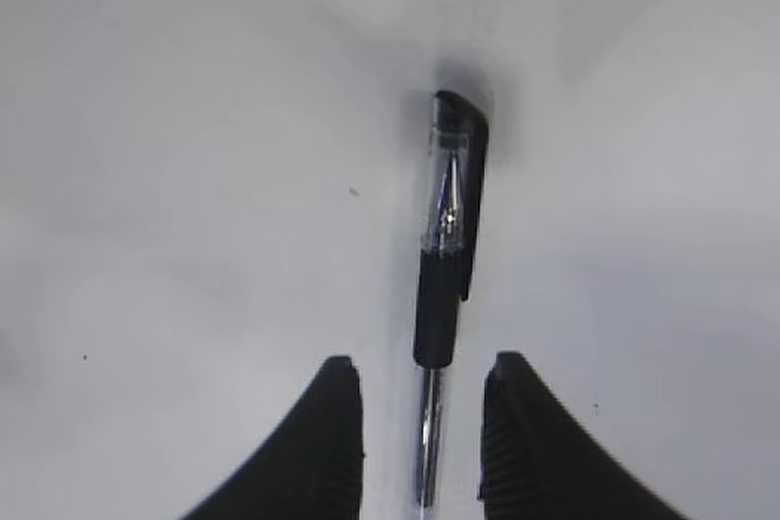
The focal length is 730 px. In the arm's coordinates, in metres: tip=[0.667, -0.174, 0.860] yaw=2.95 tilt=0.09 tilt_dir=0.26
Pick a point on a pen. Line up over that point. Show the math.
Pen: at (458, 125)
Going straight down, the gripper lands at: (430, 224)
Error right in the picture ≈ 0.007 m
Error up in the picture ≈ 0.024 m
Picture right, in the arm's axes = (cos(yaw), sin(yaw)) = (cos(2.95), sin(2.95)) = (-0.982, 0.190)
Picture up, in the arm's axes = (-sin(yaw), cos(yaw)) = (-0.190, -0.982)
Move = error right · picture right + error up · picture up = 0.007 · (-0.982, 0.190) + 0.024 · (-0.190, -0.982) = (-0.011, -0.022) m
New position = tip + move = (0.667, -0.174) + (-0.011, -0.022) = (0.656, -0.196) m
Distance to move = √((-0.011)² + (-0.022)²) = 0.025 m
Lined up before the move (within 0.02 m)? 0.025 ≥ 0.02, so no
